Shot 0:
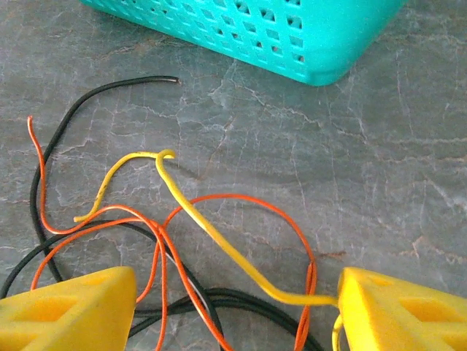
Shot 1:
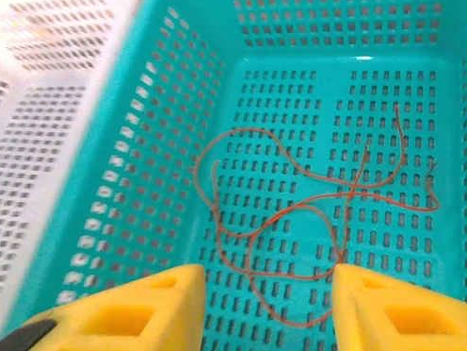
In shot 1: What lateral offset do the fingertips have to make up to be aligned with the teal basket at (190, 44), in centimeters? left 6.5
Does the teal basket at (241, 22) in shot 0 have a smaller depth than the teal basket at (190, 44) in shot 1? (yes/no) Yes.
